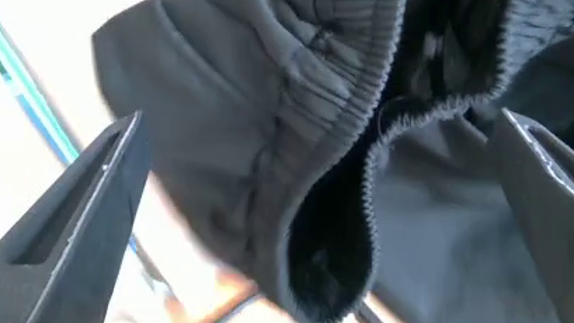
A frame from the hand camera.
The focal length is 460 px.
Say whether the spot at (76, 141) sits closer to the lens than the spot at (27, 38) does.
No.

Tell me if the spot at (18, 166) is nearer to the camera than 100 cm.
Yes.

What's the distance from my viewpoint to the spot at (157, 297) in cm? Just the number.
121.1

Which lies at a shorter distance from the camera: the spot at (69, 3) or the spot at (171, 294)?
spot at (69, 3)

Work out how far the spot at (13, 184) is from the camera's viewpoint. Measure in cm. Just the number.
75.9

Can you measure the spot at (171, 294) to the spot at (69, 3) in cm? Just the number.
88.3

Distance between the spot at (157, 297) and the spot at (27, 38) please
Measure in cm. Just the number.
79.5

